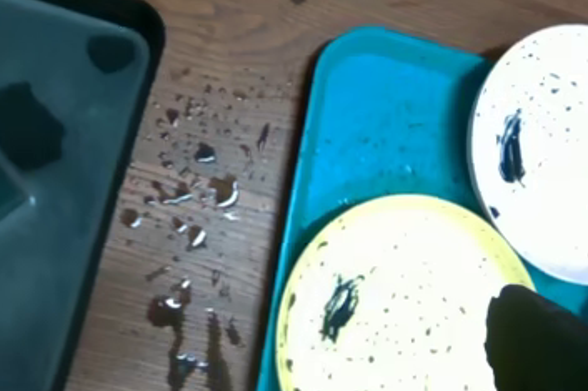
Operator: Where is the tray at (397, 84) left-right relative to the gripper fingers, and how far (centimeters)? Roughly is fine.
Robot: Should be 13 centimeters right.
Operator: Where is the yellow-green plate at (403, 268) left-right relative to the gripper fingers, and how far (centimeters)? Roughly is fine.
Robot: Should be 12 centimeters right.
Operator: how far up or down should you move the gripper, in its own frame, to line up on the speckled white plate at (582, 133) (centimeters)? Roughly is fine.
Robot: Shift 12 centimeters down.
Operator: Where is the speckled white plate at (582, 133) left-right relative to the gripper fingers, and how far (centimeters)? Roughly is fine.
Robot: Should be 27 centimeters right.
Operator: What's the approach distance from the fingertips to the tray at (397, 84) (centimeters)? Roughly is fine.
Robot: Around 30 centimeters to go.
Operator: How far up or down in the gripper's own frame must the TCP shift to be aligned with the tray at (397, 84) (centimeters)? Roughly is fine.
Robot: It's 8 centimeters down.
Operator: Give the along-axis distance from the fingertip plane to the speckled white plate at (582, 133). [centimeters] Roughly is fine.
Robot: 29 centimeters.
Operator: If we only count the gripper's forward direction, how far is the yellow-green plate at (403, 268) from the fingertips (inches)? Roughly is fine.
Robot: About 8 inches along the axis.
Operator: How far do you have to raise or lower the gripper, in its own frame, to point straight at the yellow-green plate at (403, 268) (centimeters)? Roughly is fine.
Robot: It's 18 centimeters down.
